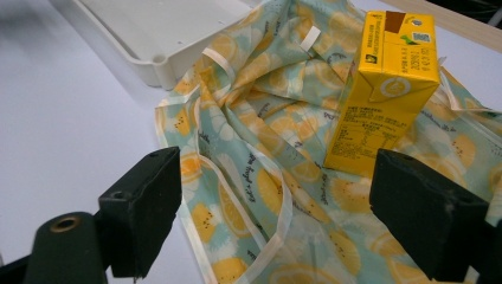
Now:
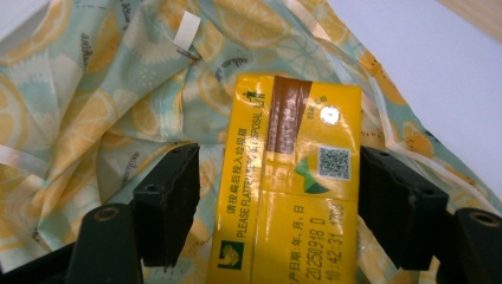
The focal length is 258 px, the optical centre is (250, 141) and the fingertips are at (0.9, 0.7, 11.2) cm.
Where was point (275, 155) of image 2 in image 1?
[389, 32]
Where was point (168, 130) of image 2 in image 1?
[293, 89]
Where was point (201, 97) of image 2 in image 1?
[316, 73]
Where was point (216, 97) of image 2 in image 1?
[324, 75]
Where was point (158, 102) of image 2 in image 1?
[288, 72]
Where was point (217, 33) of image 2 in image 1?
[330, 38]
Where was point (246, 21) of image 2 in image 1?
[347, 35]
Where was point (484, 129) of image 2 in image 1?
out of view
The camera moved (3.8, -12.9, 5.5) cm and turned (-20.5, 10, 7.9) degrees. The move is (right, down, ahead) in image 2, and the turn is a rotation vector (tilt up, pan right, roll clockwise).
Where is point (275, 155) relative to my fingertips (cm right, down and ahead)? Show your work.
Match in image 1: (389, 32)
Lens distortion: small
Without the rotation = (389, 32) rotated by (20.5, -10, -7.9) degrees = (338, -107)
Parallax in y = -107 − 155 = -262 px
Pixels from centre = -107 − 141 = -248 px
Depth = (focal length × move down − pixels from centre × move ahead) / parallax = (258 × (-12.9) − (-248) × 5.5) / (-262) = (-3328.2 − (-1364)) / (-262) = -1964.2 / (-262) = 7.5 cm
Right of the camera = (x − centre x) × depth / focal length = (275 − 250) × 7.5 / 258 = 0.7 cm
Down from the camera = (y − centre y) × depth / focal length = (155 − 141) × 7.5 / 258 = 0.4 cm
Offset = (right, down, depth) − fingertips = (0.7, 0.4, 7.5) − (0.9, 0.7, 11.2) = (-0.2, -0.3, -3.7) cm
If I closed now, would that point be between the fingertips? maybe
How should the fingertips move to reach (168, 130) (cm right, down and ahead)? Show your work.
Match in image 1: (293, 89)
Lens distortion: small
Without the rotation = (293, 89) rotated by (20.5, -10, -7.9) degrees = (235, -21)
Parallax in y = -21 − 130 = -151 px
Pixels from centre = -21 − 141 = -162 px
Depth = (focal length × move down − pixels from centre × move ahead) / parallax = (258 × (-12.9) − (-162) × 5.5) / (-151) = (-3328.2 − (-891)) / (-151) = -2437.2 / (-151) = 16.1 cm
Right of the camera = (x − centre x) × depth / focal length = (168 − 250) × 16.1 / 258 = -5.1 cm
Down from the camera = (y − centre y) × depth / focal length = (130 − 141) × 16.1 / 258 = -0.7 cm
Offset = (right, down, depth) − fingertips = (-5.1, -0.7, 16.1) − (0.9, 0.7, 11.2) = (-6.0, -1.4, 4.9) cm
If I closed now, would that point be between the fingertips? no
